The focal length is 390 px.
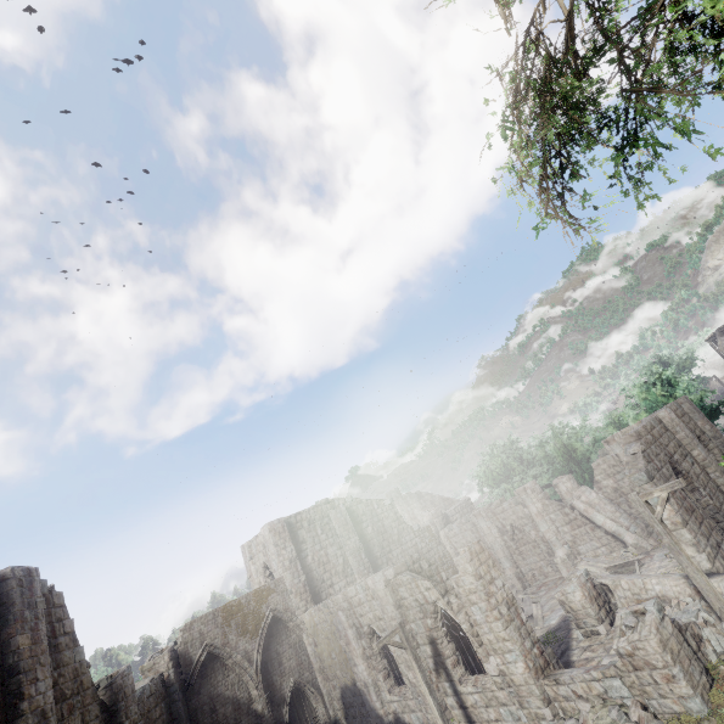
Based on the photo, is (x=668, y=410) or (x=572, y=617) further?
(x=668, y=410)

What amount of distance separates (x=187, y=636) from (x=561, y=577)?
2335cm

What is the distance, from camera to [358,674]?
66.3ft

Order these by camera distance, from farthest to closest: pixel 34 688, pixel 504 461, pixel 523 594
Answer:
pixel 504 461 → pixel 523 594 → pixel 34 688

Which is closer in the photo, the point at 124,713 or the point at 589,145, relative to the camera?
the point at 589,145

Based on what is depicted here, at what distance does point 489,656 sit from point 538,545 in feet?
51.5

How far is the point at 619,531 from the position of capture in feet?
75.7

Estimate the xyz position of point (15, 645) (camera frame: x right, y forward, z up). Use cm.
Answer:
(-999, 1150, -822)

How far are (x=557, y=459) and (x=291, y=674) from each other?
2471 cm

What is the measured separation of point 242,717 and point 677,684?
66.5ft

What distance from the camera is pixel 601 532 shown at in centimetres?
2432

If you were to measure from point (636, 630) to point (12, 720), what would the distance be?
17378 millimetres

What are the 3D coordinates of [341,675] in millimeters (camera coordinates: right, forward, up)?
(-1123, 21971, -17694)

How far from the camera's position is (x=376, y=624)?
63.2 ft

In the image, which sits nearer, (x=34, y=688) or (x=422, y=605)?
(x=34, y=688)

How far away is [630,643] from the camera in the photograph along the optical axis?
34.7ft

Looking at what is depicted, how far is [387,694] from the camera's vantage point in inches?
752

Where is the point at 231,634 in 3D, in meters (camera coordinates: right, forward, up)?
(-7.24, 22.00, -15.31)

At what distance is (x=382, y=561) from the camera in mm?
29824

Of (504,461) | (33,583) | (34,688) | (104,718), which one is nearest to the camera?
(34,688)

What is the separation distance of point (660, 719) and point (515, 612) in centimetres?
460

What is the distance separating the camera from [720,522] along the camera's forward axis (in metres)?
17.6

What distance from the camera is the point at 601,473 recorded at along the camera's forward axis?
28.6 m
